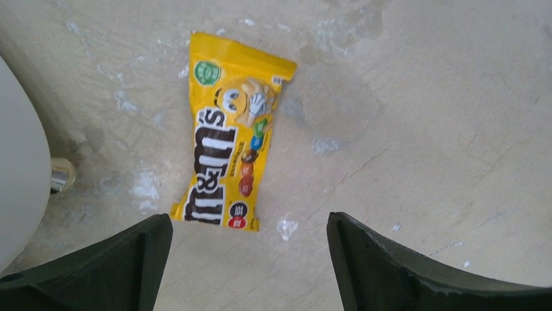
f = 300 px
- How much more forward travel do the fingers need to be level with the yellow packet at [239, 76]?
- 8.0 cm
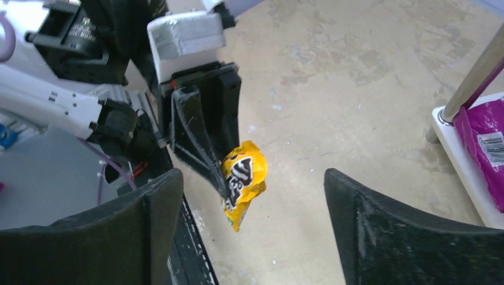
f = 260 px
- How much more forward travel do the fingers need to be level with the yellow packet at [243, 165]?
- 5.6 cm
